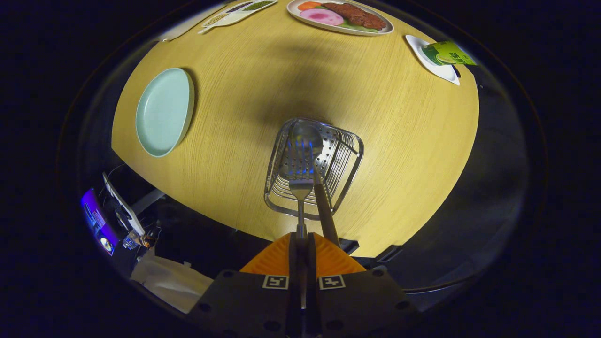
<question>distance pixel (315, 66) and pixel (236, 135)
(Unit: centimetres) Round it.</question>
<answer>17 cm</answer>
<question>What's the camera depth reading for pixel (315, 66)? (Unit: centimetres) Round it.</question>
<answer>17 cm</answer>
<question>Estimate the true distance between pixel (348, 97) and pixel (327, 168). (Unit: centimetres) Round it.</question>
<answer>13 cm</answer>
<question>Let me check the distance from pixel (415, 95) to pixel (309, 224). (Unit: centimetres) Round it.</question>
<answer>34 cm</answer>
